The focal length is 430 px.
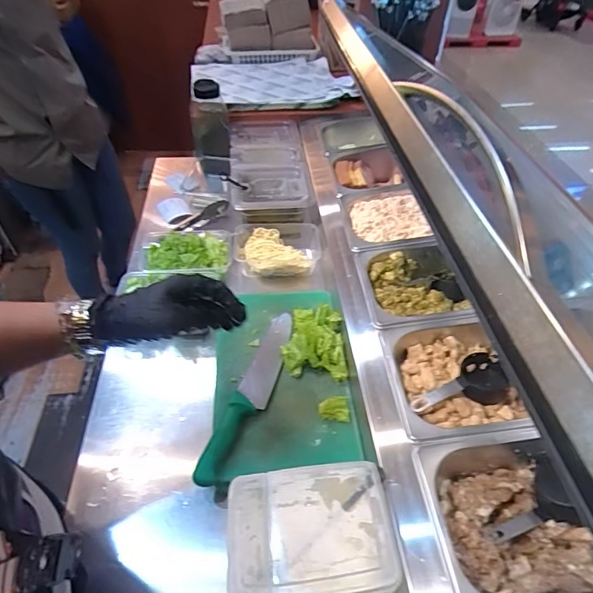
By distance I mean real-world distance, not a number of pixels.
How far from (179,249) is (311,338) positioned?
344 millimetres

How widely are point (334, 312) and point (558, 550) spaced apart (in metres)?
0.405

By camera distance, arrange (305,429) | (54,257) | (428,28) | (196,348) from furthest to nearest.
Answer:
(54,257), (428,28), (196,348), (305,429)

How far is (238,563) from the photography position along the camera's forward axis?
0.414m

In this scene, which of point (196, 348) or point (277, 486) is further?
point (196, 348)

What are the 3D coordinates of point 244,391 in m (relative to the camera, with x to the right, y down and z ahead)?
(-0.076, 0.139, 0.626)

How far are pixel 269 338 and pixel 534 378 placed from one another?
1.567 ft

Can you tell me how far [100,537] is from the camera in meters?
0.517

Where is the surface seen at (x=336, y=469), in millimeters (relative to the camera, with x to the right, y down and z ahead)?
(44, 190, 470)

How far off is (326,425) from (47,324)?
0.370 metres

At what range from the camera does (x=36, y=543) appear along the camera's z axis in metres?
0.284

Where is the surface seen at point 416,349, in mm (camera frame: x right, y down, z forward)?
(174, 77, 618)

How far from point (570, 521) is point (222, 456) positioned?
40.4cm

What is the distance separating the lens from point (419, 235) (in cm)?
76.2

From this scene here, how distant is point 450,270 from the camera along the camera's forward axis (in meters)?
0.745

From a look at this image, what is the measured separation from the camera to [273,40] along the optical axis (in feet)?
4.461

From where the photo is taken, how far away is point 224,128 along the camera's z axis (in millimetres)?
1103

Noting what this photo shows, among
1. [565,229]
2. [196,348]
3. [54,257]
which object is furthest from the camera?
[54,257]

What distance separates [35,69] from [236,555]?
4.031 feet

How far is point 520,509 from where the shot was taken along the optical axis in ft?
1.649

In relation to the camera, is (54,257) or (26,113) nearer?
(26,113)

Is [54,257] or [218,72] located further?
[54,257]

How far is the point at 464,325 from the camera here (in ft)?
2.002
